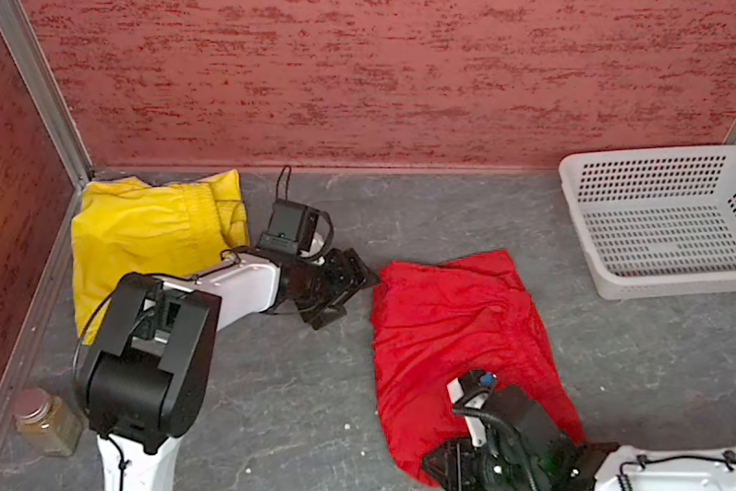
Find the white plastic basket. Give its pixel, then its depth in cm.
(650, 224), 115.9 cm
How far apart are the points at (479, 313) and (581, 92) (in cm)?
43.4
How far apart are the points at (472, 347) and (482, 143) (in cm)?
42.1
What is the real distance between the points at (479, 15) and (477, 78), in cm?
11.6
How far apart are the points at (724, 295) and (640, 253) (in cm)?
14.4
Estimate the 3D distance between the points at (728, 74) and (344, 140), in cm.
65.8
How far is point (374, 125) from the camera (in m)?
1.197
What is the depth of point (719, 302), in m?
1.076
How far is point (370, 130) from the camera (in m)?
1.205
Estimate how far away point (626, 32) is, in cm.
104.7
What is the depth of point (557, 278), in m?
1.097
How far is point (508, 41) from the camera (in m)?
1.059
